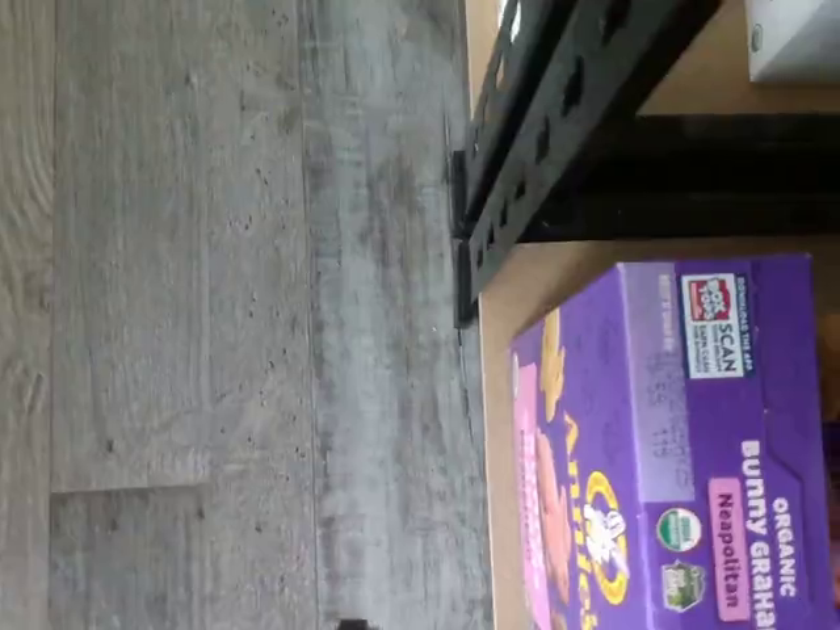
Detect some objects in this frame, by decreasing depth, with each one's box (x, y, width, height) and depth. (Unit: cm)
1. white box: [747, 0, 93, 83]; 37.8 cm
2. black metal shelving unit: [450, 0, 390, 326]; 21.4 cm
3. purple cracker box: [512, 256, 324, 374]; 18.5 cm

